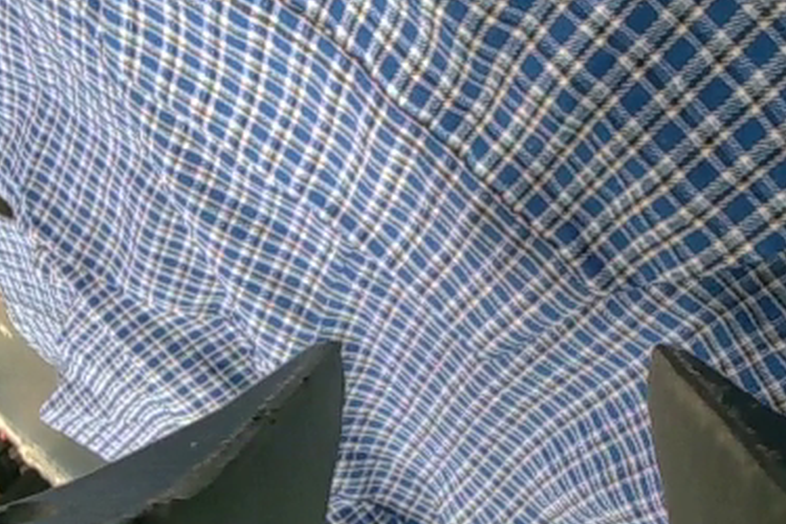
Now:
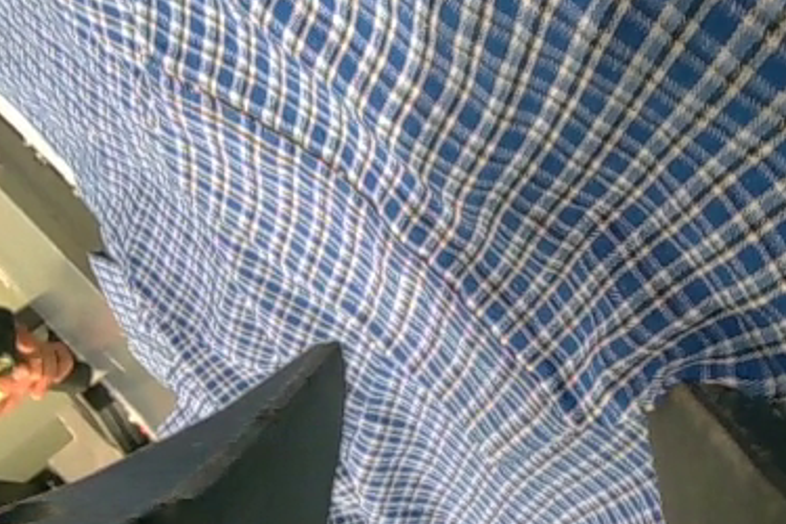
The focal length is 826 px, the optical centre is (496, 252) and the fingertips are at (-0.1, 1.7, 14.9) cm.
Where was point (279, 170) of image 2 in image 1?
[250, 34]
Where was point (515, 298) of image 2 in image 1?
[530, 159]
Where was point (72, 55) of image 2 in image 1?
out of view
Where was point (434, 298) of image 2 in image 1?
[432, 170]
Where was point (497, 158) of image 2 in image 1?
out of view
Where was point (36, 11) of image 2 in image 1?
out of view
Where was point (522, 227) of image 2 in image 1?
[544, 76]
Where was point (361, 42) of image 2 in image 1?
out of view
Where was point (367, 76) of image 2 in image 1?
out of view
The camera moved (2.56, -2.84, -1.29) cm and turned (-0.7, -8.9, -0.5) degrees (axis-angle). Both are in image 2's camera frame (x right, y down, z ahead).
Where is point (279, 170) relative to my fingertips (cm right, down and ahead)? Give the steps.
In image 1: (250, 34)
Lens distortion: small
Without the rotation = (250, 34) rotated by (0.7, 8.9, 0.5) degrees = (386, 29)
Shift in y = 29 - 170 = -141 px
Pixels from centre = 29 - 252 = -223 px
Depth = (focal length · move down - pixels from centre · move ahead) / shift = (826 · (-2.84) - (-223) · (-1.29)) / (-141) = (-2345.84 - 287.67) / (-141) = -2633.51 / (-141) = 18.7 cm
Right of the camera = (x - centre x) · depth / focal length = (279 - 496) · 18.7 / 826 = -4.9 cm
Down from the camera = (y - centre y) · depth / focal length = (170 - 252) · 18.7 / 826 = -1.9 cm
Offset = (right, down, depth) - fingertips = (-4.9, -1.9, 18.7) - (-0.1, 1.7, 14.9) = (-4.8, -3.6, 3.8) cm
Between the fingers? no
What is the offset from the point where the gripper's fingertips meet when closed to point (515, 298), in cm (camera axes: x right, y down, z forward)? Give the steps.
In image 1: (530, 159)
Lens distortion: small
Without the rotation = (530, 159) rotated by (0.7, 8.9, 0.5) degrees = (661, 148)
Shift in y = 148 - 298 = -150 px
Pixels from centre = 148 - 252 = -104 px
Depth = (focal length · move down - pixels from centre · move ahead) / shift = (826 · (-2.84) - (-104) · (-1.29)) / (-150) = (-2345.84 - 134.16) / (-150) = -2480 / (-150) = 16.5 cm
Right of the camera = (x - centre x) · depth / focal length = (515 - 496) · 16.5 / 826 = 0.4 cm
Down from the camera = (y - centre y) · depth / focal length = (298 - 252) · 16.5 / 826 = 0.9 cm
Offset = (right, down, depth) - fingertips = (0.4, 0.9, 16.5) - (-0.1, 1.7, 14.9) = (0.5, -0.8, 1.6) cm
Between the fingers? no
